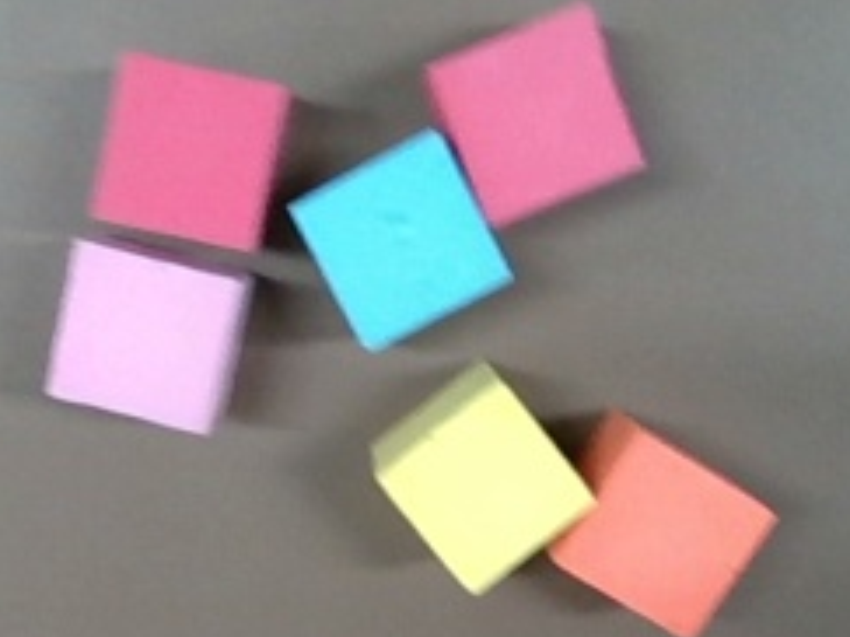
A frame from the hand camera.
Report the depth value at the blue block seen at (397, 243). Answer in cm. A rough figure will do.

~49cm.

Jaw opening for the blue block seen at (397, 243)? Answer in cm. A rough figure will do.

~6cm.

